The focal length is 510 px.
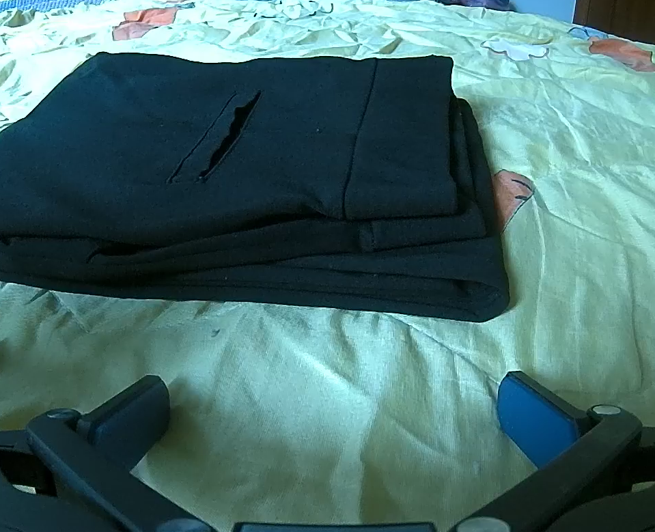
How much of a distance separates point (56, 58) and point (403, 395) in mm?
511

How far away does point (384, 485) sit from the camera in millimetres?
125

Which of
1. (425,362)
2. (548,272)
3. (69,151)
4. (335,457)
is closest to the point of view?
(335,457)

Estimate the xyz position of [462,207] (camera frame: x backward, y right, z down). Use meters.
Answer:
(-0.187, 0.051, -0.022)

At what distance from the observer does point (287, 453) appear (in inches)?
5.25

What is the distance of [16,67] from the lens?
439 mm

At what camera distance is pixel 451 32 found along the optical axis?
0.476 m

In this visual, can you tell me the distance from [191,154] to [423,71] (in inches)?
5.14

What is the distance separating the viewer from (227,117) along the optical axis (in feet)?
0.793

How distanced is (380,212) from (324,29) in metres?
0.371

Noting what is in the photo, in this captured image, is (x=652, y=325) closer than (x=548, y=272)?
Yes

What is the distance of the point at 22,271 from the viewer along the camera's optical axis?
0.587 ft

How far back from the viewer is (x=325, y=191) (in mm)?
185

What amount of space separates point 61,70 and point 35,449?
465mm

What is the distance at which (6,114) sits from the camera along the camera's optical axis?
346mm

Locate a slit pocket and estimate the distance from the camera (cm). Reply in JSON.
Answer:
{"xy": [218, 136], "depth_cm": 22.9}

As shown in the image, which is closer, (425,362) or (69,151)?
(425,362)

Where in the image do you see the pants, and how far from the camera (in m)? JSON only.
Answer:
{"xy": [231, 186], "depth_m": 0.194}

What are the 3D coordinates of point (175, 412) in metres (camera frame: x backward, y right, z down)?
(-0.144, -0.046, 0.044)
